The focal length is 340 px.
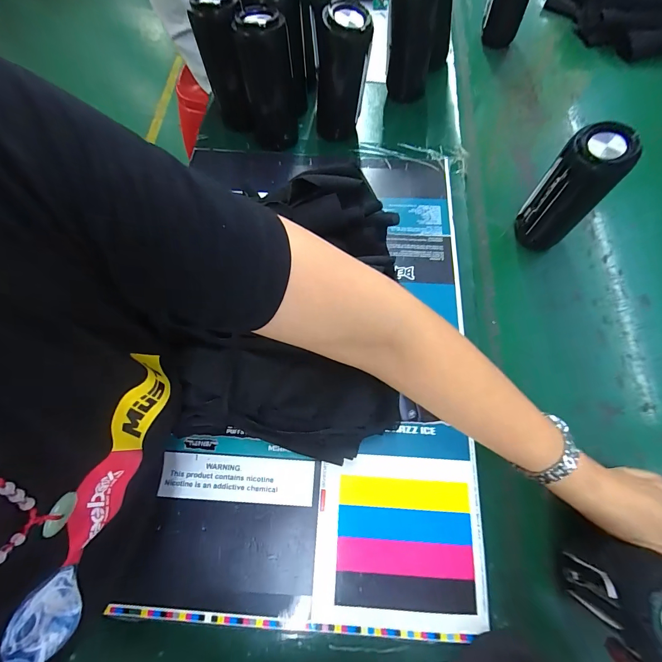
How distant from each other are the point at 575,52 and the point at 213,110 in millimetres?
609

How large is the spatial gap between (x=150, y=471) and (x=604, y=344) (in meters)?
0.526

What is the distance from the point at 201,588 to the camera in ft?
1.000

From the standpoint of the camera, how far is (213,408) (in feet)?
0.954

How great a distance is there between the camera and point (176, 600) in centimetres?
30.2

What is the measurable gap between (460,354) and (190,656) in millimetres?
339

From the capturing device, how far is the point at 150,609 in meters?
0.300

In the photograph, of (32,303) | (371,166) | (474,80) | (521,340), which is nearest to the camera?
(32,303)

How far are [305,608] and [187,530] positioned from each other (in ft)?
0.421

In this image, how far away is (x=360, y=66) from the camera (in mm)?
407

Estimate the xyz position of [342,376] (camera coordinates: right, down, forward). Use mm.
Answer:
(10, 41, 301)

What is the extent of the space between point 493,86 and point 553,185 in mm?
310

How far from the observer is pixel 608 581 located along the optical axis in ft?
0.796

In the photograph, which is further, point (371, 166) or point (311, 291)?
point (371, 166)

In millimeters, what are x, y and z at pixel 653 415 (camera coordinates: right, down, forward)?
(351, 93, 369)

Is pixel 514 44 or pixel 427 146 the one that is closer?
pixel 427 146

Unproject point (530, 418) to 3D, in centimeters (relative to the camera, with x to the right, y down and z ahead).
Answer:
(15.5, 6.8, 26.4)

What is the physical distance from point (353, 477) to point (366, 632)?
0.124m

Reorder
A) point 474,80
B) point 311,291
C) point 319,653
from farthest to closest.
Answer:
point 474,80, point 319,653, point 311,291

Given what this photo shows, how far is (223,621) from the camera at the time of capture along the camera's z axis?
29.6cm

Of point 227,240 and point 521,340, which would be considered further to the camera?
point 521,340

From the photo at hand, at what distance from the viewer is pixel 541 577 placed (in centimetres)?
35.1

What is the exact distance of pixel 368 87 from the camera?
53.7 centimetres
